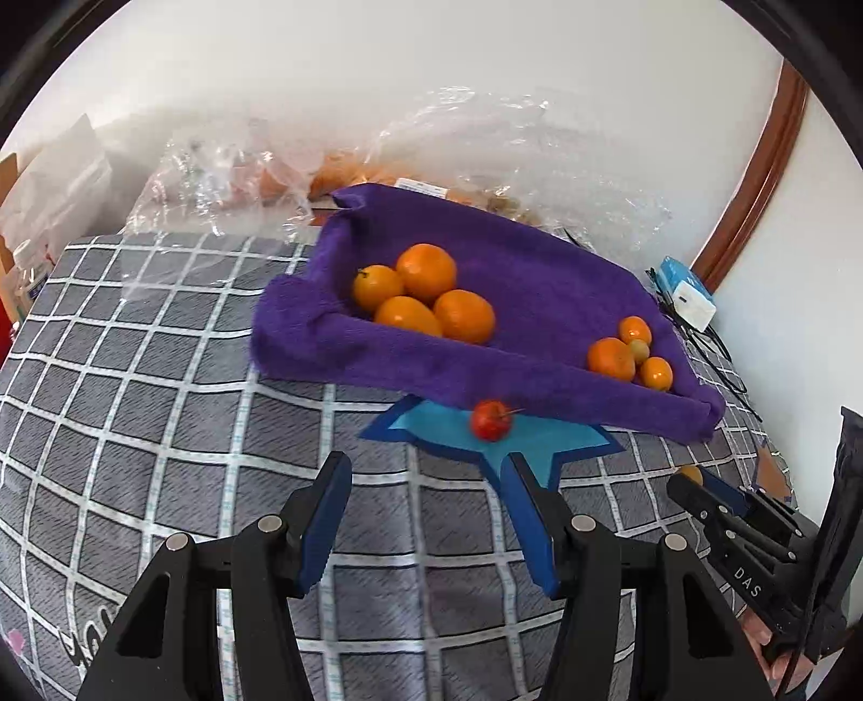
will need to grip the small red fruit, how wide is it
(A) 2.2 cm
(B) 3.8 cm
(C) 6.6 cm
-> A
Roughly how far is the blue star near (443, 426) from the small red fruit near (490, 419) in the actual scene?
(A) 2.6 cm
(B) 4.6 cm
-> A
